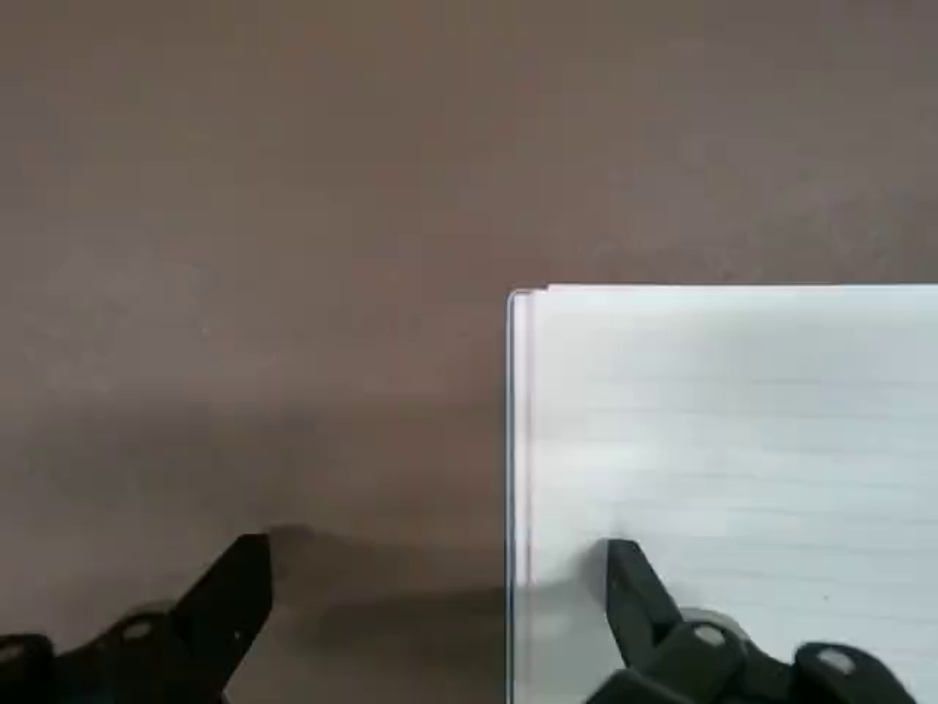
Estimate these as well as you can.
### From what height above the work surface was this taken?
152 mm

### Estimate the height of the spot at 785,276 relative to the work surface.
0 mm

